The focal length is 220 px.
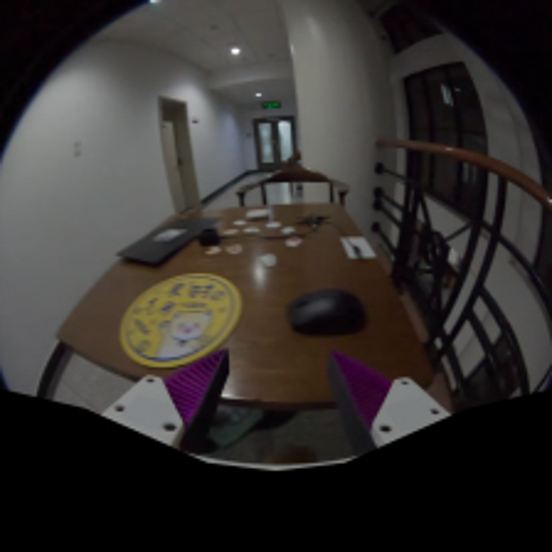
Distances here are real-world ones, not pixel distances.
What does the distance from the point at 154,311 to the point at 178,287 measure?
7.5cm

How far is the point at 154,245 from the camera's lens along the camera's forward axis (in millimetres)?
556

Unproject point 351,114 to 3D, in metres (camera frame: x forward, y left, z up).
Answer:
(1.117, -0.521, 1.120)

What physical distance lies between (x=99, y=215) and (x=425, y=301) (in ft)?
8.457

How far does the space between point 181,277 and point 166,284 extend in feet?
0.116

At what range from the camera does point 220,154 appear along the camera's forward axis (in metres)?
4.325

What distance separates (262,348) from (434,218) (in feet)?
10.899

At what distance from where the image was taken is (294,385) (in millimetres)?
214

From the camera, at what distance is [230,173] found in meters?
5.080

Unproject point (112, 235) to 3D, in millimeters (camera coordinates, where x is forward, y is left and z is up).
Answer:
(1647, 1633, 397)

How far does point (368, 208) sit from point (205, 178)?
11.194ft

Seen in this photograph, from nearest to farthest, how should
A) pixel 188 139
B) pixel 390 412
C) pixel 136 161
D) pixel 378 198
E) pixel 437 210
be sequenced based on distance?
pixel 390 412
pixel 378 198
pixel 136 161
pixel 437 210
pixel 188 139

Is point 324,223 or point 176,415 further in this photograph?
point 324,223

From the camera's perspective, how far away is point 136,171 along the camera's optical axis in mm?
1853

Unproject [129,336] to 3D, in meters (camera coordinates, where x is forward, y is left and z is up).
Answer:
(0.280, 0.239, -0.100)

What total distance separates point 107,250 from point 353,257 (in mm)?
2153

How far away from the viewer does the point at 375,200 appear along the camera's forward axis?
1.467 m

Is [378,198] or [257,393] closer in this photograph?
[257,393]

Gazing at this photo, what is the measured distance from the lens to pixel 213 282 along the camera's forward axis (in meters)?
0.394

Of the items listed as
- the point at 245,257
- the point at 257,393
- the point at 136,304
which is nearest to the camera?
the point at 257,393

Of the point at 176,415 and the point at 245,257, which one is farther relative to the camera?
the point at 245,257

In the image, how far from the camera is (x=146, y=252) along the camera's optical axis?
0.514 metres

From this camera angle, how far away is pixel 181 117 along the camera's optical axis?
2659 millimetres
